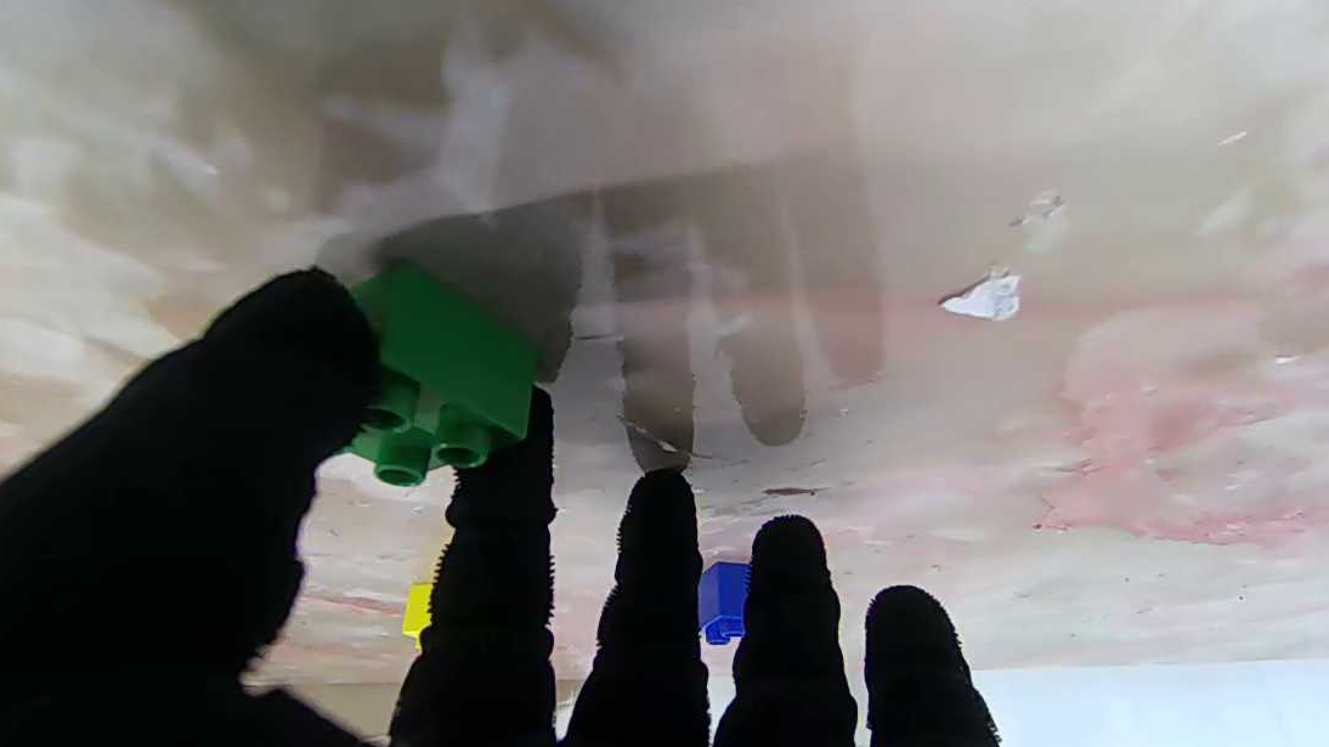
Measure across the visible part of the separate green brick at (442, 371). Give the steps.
Physical size ≈ 3.2 cm
Endpoints: (439, 465), (445, 286)
Size in pixels = √((445 - 439)² + (465 - 286)²) = 179 px
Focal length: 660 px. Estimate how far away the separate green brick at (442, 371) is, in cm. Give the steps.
Depth = focal length × physical size / size in pixels = 660 × 3.2 / 179 = 11.8 cm
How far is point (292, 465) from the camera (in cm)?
6.9
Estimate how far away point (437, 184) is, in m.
0.095
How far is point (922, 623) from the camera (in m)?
0.134
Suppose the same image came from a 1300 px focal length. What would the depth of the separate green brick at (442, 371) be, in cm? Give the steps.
Depth = focal length × physical size / size in pixels = 1300 × 3.2 / 179 = 23.2 cm
